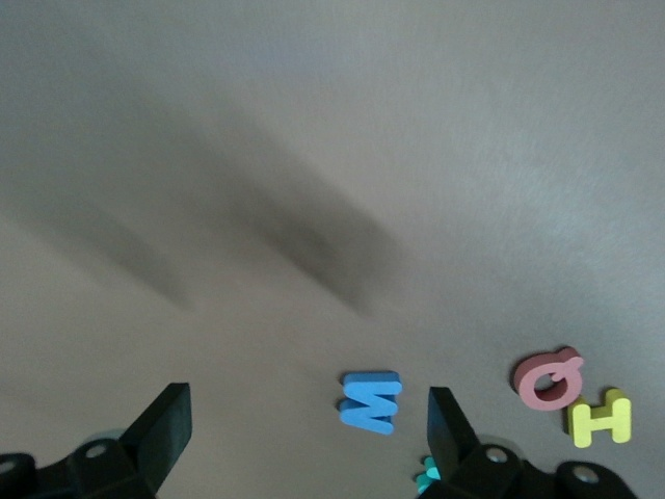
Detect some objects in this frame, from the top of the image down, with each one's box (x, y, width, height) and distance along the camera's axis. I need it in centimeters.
- pink letter: [513, 347, 71, 64], 20.7 cm
- blue letter: [340, 371, 62, 64], 22.2 cm
- yellow letter H: [567, 389, 65, 59], 21.7 cm

